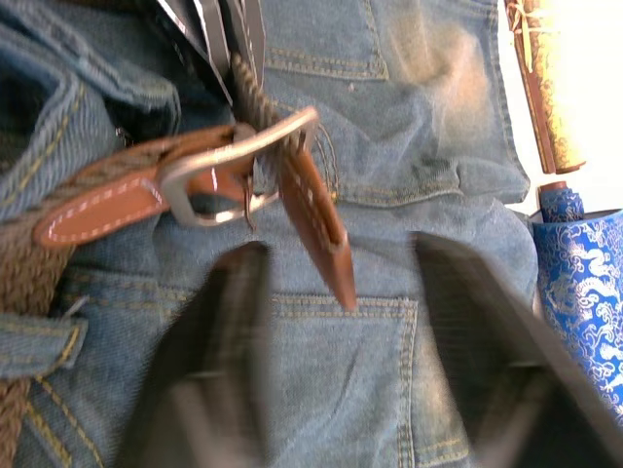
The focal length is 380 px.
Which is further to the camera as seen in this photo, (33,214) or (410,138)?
(410,138)

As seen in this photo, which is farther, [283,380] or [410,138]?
[410,138]

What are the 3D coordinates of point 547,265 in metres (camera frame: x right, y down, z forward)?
(0.237, 0.032, 0.378)

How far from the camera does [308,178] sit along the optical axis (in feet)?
0.30

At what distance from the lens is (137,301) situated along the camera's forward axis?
0.450ft

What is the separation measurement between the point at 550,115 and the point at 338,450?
1.479ft

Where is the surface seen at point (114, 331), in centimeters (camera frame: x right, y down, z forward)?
(-6.7, 3.4, 13.3)

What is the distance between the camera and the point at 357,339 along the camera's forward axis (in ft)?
0.71

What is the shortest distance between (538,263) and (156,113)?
38.9 cm

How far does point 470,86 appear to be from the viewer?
0.34m

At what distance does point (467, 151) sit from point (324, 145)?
0.16m

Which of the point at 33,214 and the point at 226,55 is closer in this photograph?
the point at 33,214

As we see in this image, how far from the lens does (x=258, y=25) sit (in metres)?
0.14

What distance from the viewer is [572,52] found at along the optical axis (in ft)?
1.68

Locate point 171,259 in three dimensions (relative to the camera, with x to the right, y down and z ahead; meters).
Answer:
(-0.052, 0.010, 0.148)

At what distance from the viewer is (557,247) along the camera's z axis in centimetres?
36.7

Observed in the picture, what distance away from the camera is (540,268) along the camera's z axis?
385 mm

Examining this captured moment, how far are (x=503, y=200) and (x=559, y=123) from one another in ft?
0.65

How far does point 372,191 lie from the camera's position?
224 millimetres

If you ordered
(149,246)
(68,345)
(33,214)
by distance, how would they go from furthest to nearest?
(149,246)
(68,345)
(33,214)

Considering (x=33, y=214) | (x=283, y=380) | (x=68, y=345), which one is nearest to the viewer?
(x=33, y=214)

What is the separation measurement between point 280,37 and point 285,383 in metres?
0.18

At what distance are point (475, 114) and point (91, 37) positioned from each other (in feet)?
0.97
